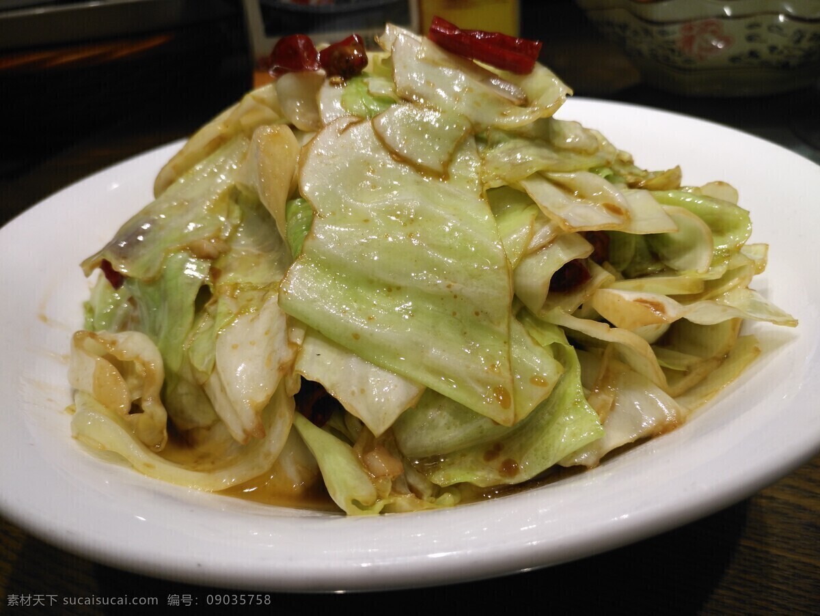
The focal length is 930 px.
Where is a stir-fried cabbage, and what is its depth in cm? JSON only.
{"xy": [408, 291], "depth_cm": 26.0}
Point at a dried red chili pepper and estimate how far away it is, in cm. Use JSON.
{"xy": [486, 46], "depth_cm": 29.2}
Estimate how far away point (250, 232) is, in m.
0.306
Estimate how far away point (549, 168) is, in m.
0.281
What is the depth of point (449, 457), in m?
0.270
